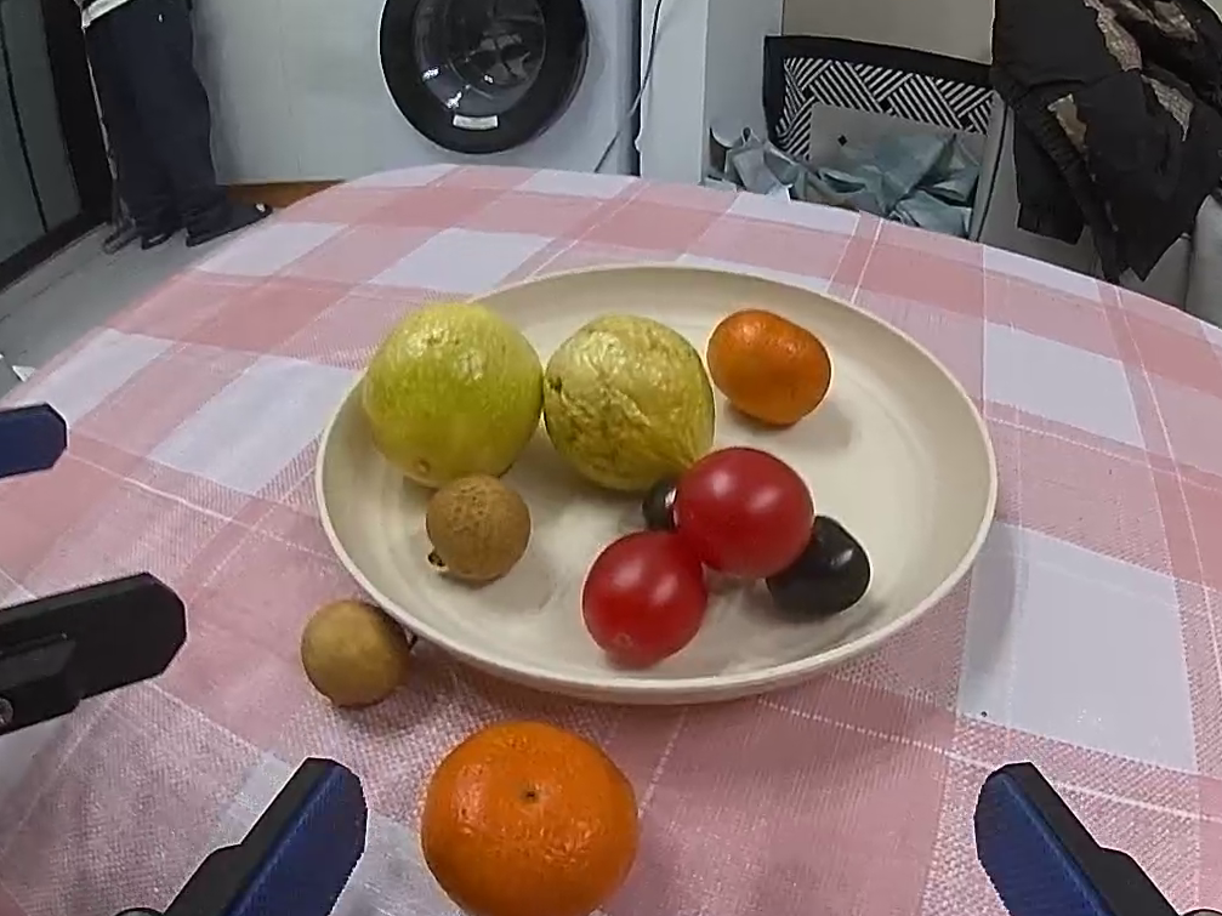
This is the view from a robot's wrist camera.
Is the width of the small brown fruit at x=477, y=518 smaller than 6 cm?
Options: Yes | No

Yes

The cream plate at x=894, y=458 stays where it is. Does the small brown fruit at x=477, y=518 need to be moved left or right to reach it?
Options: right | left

right

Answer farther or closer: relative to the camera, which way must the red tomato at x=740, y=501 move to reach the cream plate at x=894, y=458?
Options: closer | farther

farther

